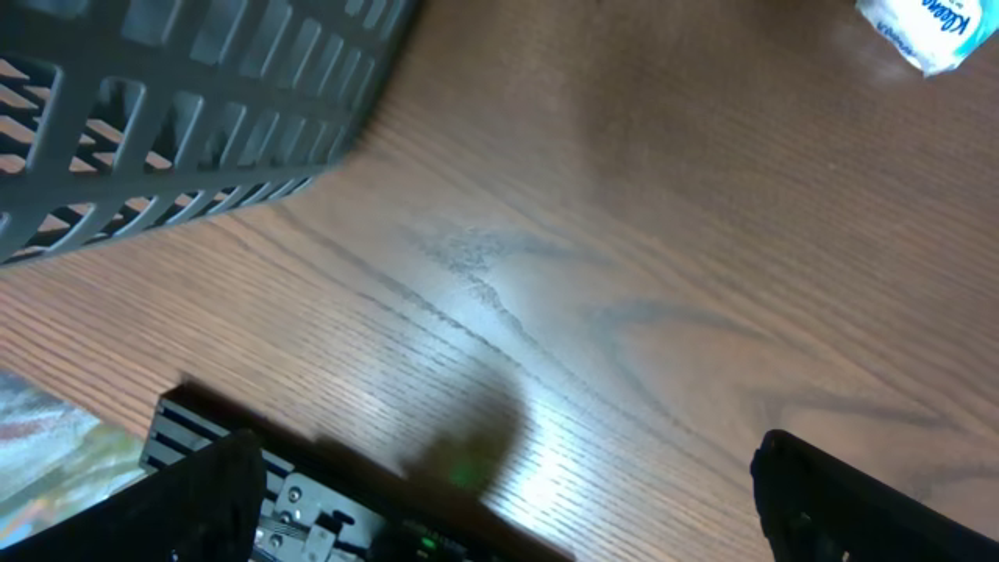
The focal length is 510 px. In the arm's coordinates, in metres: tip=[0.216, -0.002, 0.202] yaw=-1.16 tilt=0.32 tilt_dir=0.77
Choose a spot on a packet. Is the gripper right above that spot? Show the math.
Packet: at (934, 30)
Spot straight below the gripper: (543, 284)
Error right in the picture ≈ 0.180 m
Error up in the picture ≈ 0.129 m
Picture right, in the arm's axes = (cos(yaw), sin(yaw)) = (cos(-1.16), sin(-1.16)) = (0.399, -0.917)
Picture up, in the arm's axes = (-sin(yaw), cos(yaw)) = (0.917, 0.399)
Move = error right × picture right + error up × picture up = 0.180 × (0.399, -0.917) + 0.129 × (0.917, 0.399) = (0.190, -0.114) m
Goal = tip + move = (0.216, -0.002) + (0.190, -0.114) = (0.406, -0.116) m
Distance to move = √(0.190² + (-0.114)²) = 0.222 m
Lined up (within 0.02 m)? 0.222 ≥ 0.02, so no
